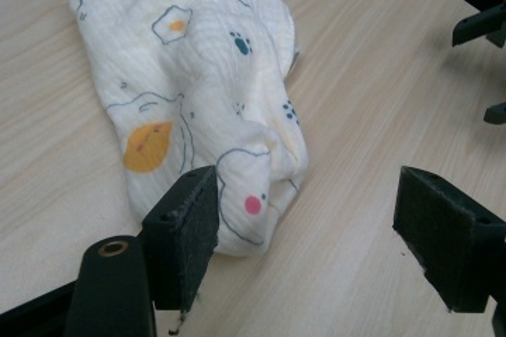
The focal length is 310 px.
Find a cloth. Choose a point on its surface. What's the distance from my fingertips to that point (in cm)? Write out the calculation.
Where the fingertips would meet: at (307, 188), depth ≈ 11.4 cm
Cloth: at (201, 90), depth ≈ 14.8 cm
Forward = object depth - fingertip depth = 14.8 - 11.4 = 3.4 cm
Right of the fingertips ≈ -4.8 cm
Down from the fingertips ≈ -4.5 cm
Straight-line distance = √(forward² + right² + down²) = √(3.4² + (-4.8)² + (-4.5)²) = 7.4 cm
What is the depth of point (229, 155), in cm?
14.2
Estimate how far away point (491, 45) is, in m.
0.33
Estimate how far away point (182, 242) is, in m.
0.07
